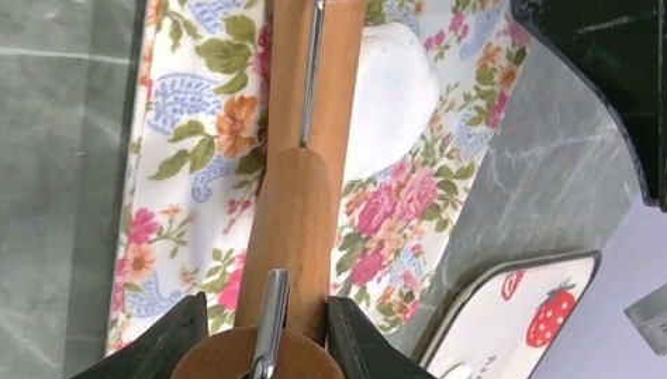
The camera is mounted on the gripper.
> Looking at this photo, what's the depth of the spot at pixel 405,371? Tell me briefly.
Depth: 0.094 meters.
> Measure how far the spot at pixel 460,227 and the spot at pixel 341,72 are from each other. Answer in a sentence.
That's roughly 0.223 meters.
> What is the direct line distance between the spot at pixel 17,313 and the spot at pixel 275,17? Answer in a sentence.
They're about 0.138 meters apart.
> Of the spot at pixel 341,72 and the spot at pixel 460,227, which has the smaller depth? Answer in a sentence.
It looks like the spot at pixel 341,72 is nearer.
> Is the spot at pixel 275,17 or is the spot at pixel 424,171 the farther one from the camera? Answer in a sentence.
The more distant is the spot at pixel 424,171.
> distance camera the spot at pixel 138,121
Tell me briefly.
Estimated at 0.202 meters.
